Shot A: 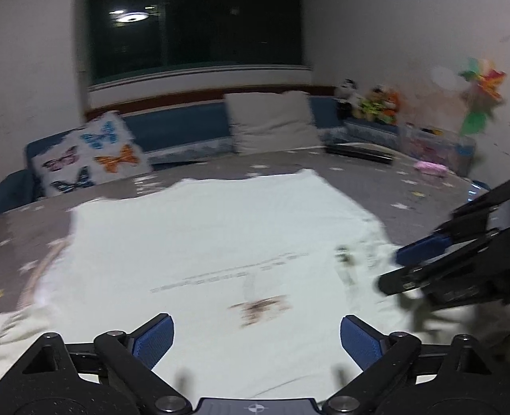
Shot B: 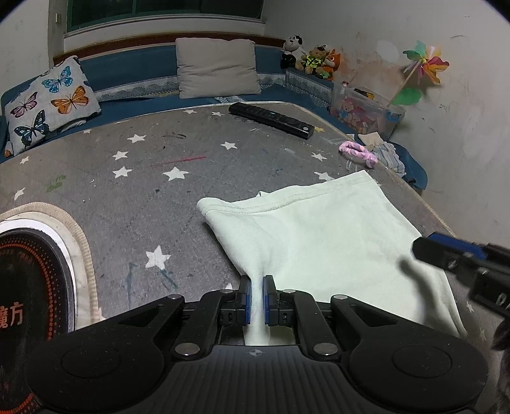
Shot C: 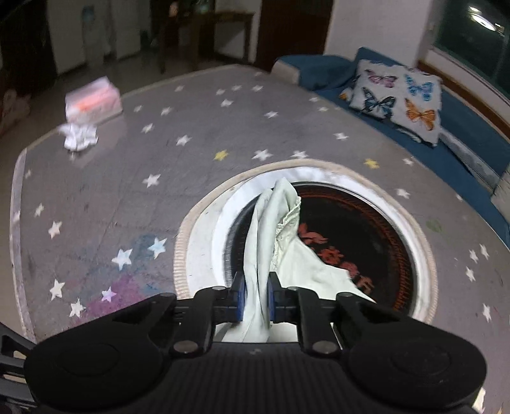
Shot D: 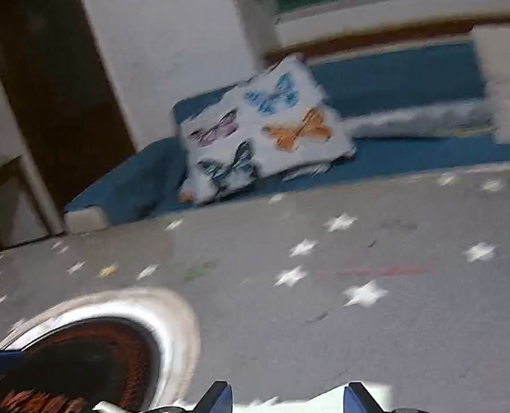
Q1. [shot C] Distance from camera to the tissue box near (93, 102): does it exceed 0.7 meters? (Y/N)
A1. N

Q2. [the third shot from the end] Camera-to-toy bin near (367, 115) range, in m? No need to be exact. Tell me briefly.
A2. It's roughly 1.2 meters from the lens.

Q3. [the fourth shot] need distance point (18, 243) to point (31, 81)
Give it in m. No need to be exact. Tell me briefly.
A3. About 1.3 meters.

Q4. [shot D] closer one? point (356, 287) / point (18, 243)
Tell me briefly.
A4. Going with point (356, 287).

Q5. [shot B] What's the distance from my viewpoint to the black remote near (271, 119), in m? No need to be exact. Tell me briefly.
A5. I'd say 0.4 meters.

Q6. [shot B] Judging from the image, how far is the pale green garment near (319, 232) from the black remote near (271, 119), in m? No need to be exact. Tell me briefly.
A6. approx 0.3 meters

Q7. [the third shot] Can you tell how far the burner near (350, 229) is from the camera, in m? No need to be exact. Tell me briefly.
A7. Depth: 0.3 meters.

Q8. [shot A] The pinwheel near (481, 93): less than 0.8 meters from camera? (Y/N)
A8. N

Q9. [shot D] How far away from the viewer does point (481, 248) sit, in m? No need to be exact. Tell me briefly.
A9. Close to 0.3 meters.

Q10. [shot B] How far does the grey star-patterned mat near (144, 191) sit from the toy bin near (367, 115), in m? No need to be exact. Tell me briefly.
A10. About 1.3 meters, straight-line.

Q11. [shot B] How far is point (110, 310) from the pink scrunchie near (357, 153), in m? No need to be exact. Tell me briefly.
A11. Roughly 0.4 meters.

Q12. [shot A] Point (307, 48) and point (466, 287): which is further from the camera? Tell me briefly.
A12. Point (307, 48), by depth.

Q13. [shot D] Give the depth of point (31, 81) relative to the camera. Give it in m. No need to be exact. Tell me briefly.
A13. It's roughly 2.4 meters from the lens.

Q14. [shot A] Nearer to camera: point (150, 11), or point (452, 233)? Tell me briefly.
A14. That's point (452, 233).

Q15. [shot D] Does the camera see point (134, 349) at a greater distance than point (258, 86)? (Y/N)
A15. N

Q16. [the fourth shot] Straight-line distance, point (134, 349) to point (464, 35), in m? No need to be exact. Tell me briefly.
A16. Close to 2.0 meters.

